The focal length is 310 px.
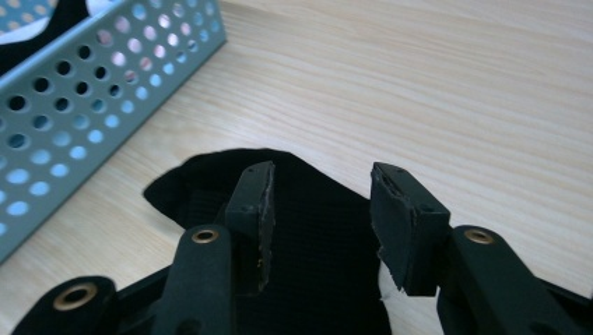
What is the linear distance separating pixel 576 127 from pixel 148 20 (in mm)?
294

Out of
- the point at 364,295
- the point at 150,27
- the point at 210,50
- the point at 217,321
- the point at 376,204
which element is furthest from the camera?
the point at 210,50

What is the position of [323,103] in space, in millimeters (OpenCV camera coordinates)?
(21, -48, 233)

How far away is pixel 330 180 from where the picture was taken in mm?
195

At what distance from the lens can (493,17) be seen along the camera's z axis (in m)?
0.269

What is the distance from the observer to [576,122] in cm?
20.2

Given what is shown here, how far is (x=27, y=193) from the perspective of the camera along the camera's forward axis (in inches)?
7.07

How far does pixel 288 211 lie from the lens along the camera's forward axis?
0.603ft

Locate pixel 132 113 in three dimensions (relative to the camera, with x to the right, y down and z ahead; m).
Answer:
(-0.121, -0.039, 0.223)

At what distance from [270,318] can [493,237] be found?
0.389 ft

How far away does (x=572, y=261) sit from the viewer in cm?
15.8

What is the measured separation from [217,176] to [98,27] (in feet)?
0.363

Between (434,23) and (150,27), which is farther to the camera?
(434,23)

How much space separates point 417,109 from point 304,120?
8.3 cm

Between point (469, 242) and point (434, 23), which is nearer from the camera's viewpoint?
point (469, 242)

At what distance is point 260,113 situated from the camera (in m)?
0.233

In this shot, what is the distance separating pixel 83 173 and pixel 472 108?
27.6cm

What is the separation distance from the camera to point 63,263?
0.183 meters

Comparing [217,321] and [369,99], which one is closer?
[217,321]

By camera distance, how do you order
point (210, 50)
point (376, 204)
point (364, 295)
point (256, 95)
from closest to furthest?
point (376, 204) < point (364, 295) < point (256, 95) < point (210, 50)

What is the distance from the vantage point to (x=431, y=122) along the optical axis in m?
0.214

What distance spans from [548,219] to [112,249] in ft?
0.841

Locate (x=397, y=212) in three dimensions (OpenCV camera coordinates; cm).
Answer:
(2.7, 1.2, 8.0)
